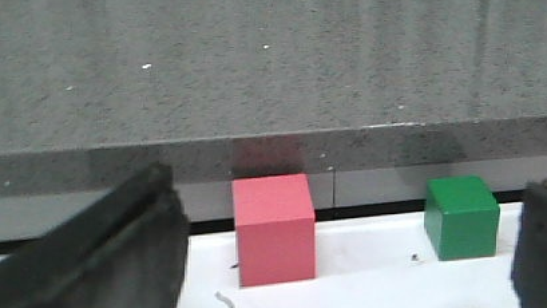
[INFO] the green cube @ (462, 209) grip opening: 6.5 centimeters
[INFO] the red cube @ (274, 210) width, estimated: 5.5 centimeters
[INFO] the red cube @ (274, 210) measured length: 7.9 centimeters
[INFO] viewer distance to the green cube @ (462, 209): 52.1 centimeters
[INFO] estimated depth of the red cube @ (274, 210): 49.2 centimeters
